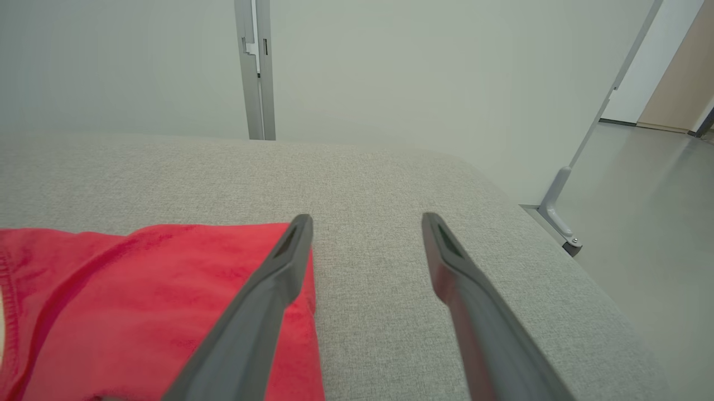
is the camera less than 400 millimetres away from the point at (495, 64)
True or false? false
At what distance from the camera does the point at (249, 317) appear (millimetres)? 68 millimetres
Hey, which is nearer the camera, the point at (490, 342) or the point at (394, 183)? the point at (490, 342)
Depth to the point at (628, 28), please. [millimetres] 698 millimetres
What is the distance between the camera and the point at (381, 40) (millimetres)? 649 millimetres
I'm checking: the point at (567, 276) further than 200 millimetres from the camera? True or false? true
